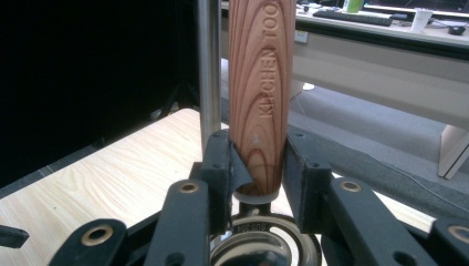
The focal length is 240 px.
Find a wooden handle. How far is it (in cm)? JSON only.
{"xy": [260, 94], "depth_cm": 8.7}
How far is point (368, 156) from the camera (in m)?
2.201
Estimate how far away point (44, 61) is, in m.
0.959
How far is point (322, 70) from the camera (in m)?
1.970
